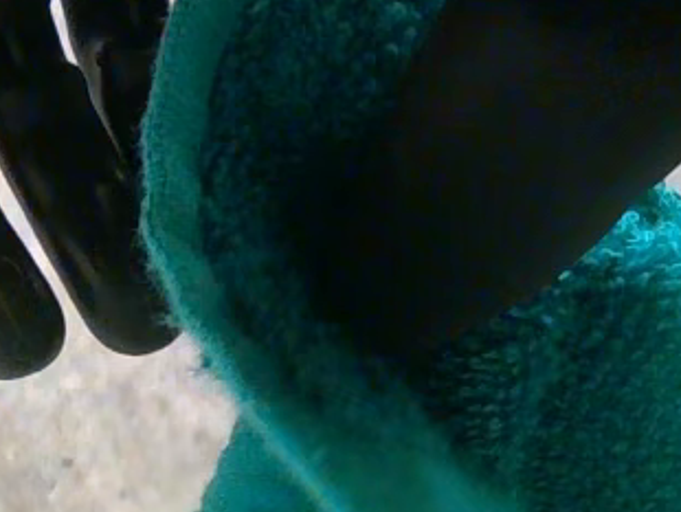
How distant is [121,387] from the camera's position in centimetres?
76.5

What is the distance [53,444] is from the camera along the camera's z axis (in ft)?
2.35

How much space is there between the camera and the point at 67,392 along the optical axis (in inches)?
29.07

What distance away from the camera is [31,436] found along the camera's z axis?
2.328 feet
